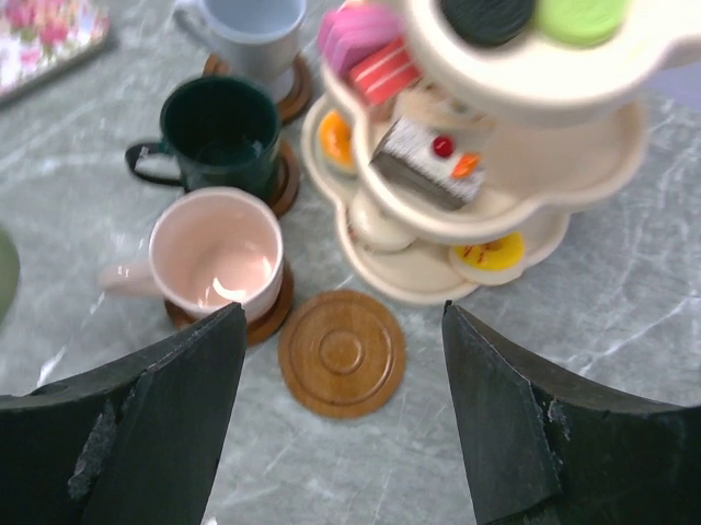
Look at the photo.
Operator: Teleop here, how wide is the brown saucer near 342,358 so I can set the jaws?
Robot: 10.7 centimetres
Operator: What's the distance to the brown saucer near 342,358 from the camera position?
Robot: 37.0 centimetres
